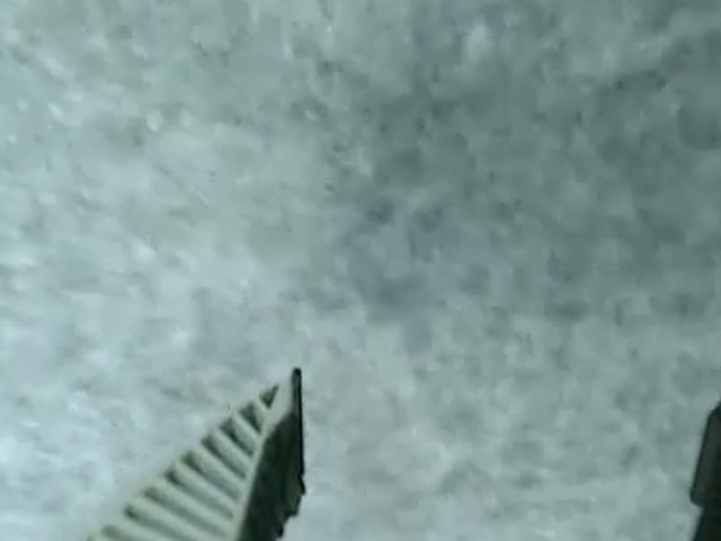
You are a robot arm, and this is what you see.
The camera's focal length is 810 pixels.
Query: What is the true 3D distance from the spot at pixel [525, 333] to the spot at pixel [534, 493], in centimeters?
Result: 3.3 cm
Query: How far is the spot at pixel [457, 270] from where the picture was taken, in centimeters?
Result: 13.9 cm
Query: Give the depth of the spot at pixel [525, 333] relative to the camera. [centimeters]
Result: 14.2 cm
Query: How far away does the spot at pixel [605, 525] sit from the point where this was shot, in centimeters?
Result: 15.5 cm
